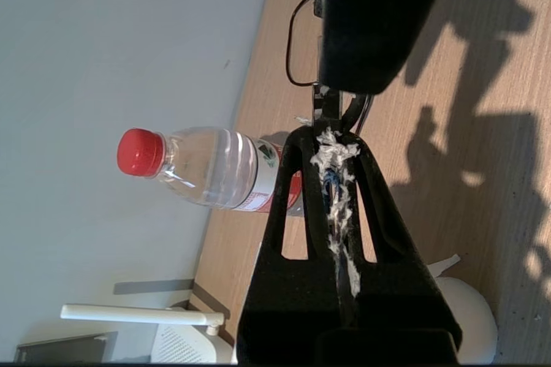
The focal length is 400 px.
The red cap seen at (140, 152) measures 32mm across.
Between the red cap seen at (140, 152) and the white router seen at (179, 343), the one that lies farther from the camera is the white router.
